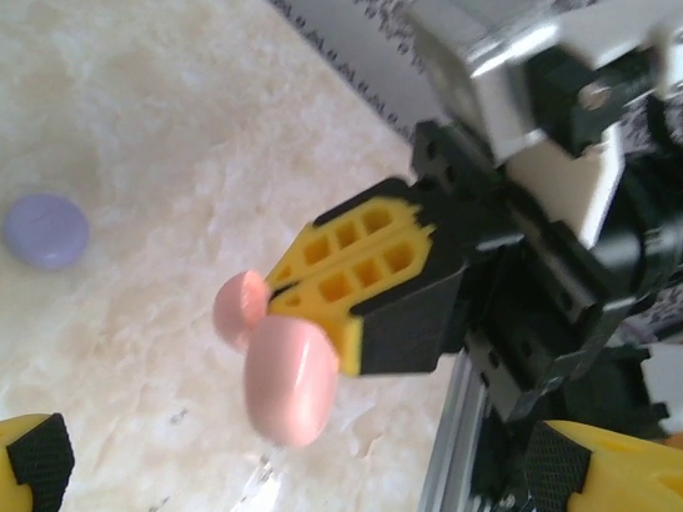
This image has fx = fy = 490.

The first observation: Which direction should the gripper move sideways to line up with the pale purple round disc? Left
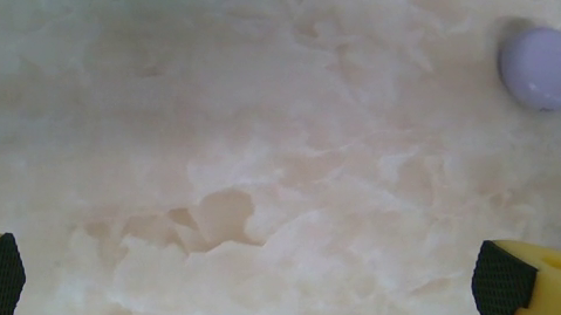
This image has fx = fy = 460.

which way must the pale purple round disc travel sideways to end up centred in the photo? Left
